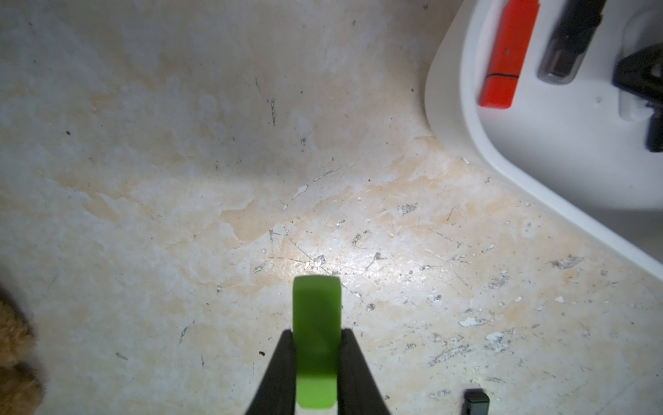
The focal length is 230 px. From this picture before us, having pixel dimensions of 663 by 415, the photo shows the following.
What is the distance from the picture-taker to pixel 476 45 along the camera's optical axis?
0.091 m

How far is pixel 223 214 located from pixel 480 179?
193mm

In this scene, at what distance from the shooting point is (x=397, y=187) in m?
0.171

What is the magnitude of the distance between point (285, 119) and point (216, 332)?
0.178 m

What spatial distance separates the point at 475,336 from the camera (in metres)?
0.202

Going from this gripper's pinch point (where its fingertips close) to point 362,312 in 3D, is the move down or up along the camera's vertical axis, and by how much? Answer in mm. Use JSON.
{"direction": "down", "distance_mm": 33}

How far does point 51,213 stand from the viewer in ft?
0.583

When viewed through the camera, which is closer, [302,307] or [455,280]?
[302,307]

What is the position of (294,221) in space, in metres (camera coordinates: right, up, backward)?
(-0.024, -0.010, -0.178)

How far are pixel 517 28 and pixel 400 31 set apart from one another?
0.221 feet

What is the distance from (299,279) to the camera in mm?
84

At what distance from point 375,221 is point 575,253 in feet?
0.529

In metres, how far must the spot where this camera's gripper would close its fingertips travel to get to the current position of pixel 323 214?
0.093

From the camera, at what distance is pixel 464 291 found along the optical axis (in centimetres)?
19.1

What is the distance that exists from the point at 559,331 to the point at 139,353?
0.371 m

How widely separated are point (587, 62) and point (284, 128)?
7.90 inches

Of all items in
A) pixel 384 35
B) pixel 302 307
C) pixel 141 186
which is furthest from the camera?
pixel 141 186

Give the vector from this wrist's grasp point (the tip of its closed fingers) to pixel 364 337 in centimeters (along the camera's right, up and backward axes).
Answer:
(3.4, -5.6, -10.8)

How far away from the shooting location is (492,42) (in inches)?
5.73

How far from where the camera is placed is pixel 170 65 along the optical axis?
0.153 metres

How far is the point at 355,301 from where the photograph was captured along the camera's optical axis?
0.194m

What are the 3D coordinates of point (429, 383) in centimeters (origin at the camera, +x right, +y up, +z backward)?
(9.6, -15.2, -21.5)

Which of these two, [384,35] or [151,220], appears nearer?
[384,35]

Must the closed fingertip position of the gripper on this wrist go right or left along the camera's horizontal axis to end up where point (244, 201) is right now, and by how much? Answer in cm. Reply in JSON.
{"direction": "left", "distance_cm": 6.1}

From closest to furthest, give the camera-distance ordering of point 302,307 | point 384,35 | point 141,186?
point 302,307, point 384,35, point 141,186

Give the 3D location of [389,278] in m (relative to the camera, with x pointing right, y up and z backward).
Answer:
(0.052, -0.054, -0.189)
